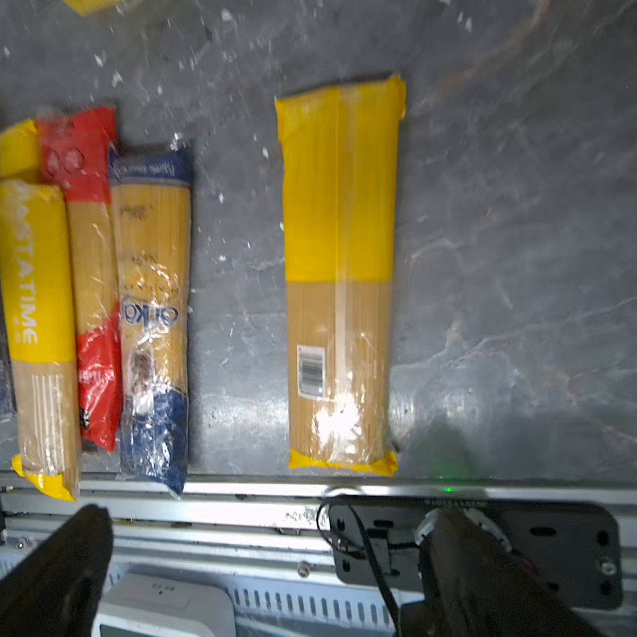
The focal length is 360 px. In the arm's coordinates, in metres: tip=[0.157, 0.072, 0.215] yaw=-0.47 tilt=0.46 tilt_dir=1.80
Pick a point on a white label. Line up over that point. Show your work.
White label: pixel (309, 354)
Where the gripper would land: (341, 363)
Offset right in the picture ~ -0.024 m
Offset up in the picture ~ 0.003 m
Picture right, in the arm's axes = (cos(yaw), sin(yaw)) = (cos(-0.47), sin(-0.47)) = (0.892, -0.453)
Picture up, in the arm's axes = (-sin(yaw), cos(yaw)) = (0.453, 0.892)
Move = offset right * picture right + offset up * picture up = -0.024 * (0.892, -0.453) + 0.003 * (0.453, 0.892) = (-0.020, 0.014) m
Target = tip + move = (0.157, 0.072) + (-0.020, 0.014) = (0.137, 0.086) m
Length of the move = sqrt((-0.020)**2 + 0.014**2) = 0.024 m
Lined up already (within 0.02 m)? 0.024 >= 0.02, so no
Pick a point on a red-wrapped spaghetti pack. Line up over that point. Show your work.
Red-wrapped spaghetti pack: pixel (76, 138)
Where the gripper would land: (341, 363)
Offset right in the picture ~ -0.225 m
Offset up in the picture ~ 0.169 m
Picture right, in the arm's axes = (cos(yaw), sin(yaw)) = (cos(-0.47), sin(-0.47)) = (0.892, -0.453)
Picture up, in the arm's axes = (-sin(yaw), cos(yaw)) = (0.453, 0.892)
Move = offset right * picture right + offset up * picture up = -0.225 * (0.892, -0.453) + 0.169 * (0.453, 0.892) = (-0.124, 0.253) m
Target = tip + move = (0.157, 0.072) + (-0.124, 0.253) = (0.033, 0.325) m
Length of the move = sqrt((-0.124)**2 + 0.253**2) = 0.282 m
Lined up already (within 0.02 m)? 0.282 >= 0.02, so no
